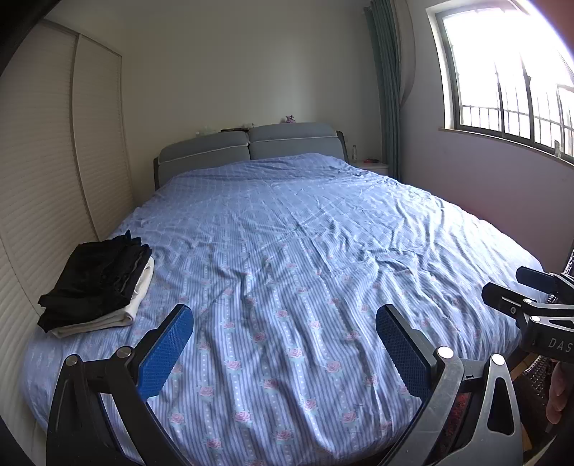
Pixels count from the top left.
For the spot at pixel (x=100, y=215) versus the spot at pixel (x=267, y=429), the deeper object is the spot at pixel (x=100, y=215).
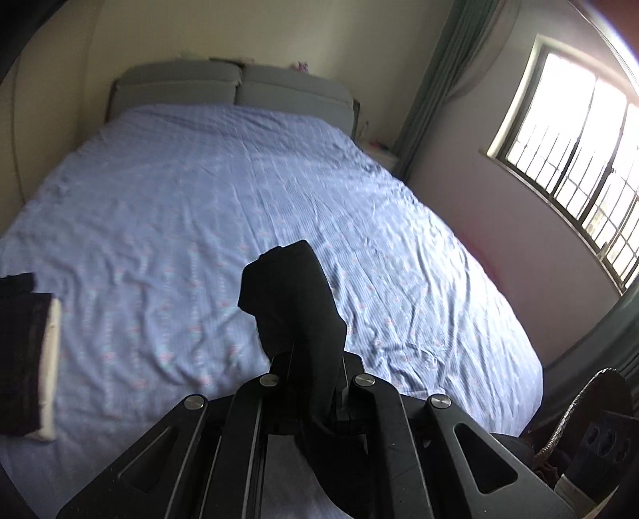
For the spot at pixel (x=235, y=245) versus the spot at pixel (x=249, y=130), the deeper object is the spot at pixel (x=249, y=130).
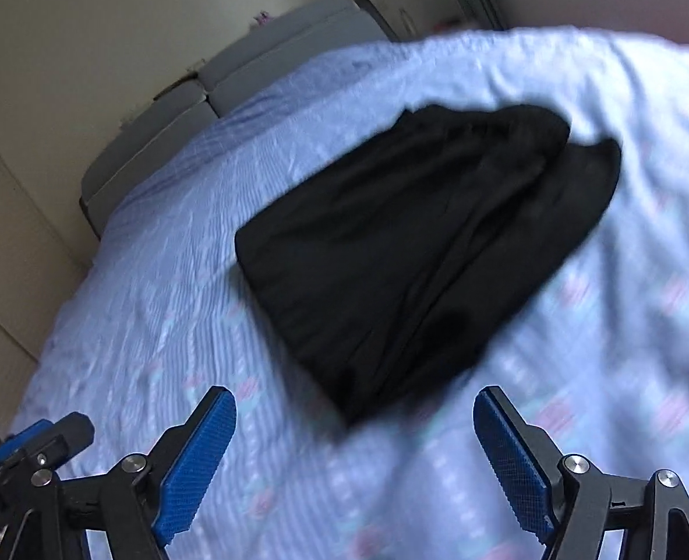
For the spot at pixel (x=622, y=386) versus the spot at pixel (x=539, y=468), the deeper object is the spot at pixel (x=622, y=386).
